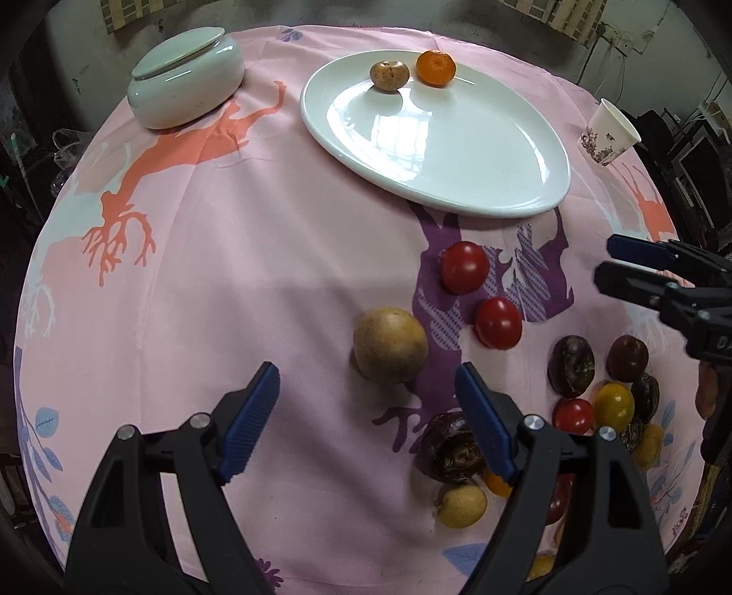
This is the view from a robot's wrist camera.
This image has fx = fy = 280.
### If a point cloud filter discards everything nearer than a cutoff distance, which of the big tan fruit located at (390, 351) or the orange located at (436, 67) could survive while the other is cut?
the orange

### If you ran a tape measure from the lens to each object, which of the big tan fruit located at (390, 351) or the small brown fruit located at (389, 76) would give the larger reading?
the small brown fruit

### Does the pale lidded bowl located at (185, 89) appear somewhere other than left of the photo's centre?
no

